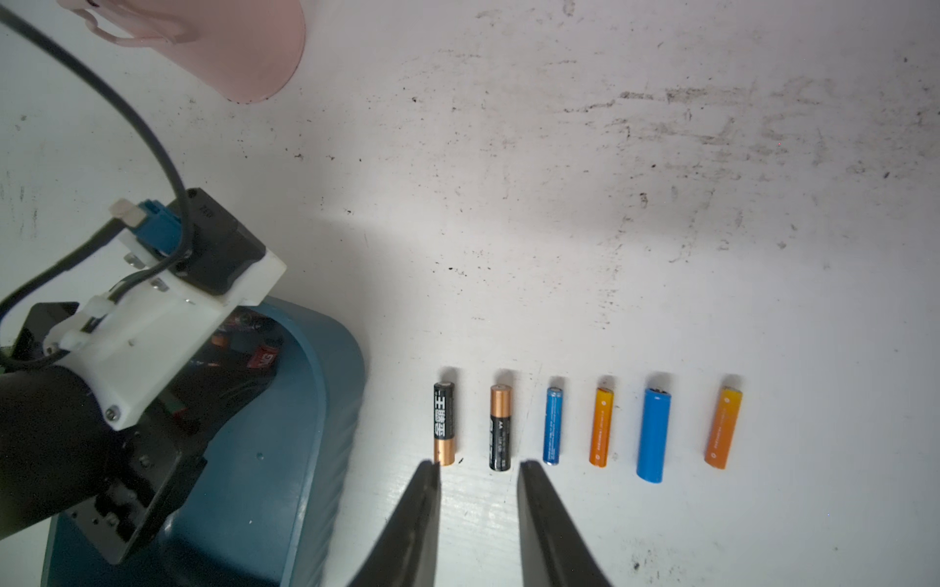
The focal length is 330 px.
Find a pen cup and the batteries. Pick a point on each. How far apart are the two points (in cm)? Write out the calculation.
Pen cup: pixel (244, 51), depth ≈ 21.5 cm
Batteries: pixel (552, 425), depth ≈ 20.5 cm
Difference in the image plane ≈ 30.0 cm
Depth difference = 21.5 − 20.5 = 1.0 cm
Total distance = √(difference in the image plane² + depth difference²) = √(30.0² + 1.0²) = 30.0 cm
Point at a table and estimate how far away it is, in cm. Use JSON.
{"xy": [661, 254], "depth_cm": 20.4}
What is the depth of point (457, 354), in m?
0.224
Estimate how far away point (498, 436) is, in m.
0.207
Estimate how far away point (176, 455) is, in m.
0.145
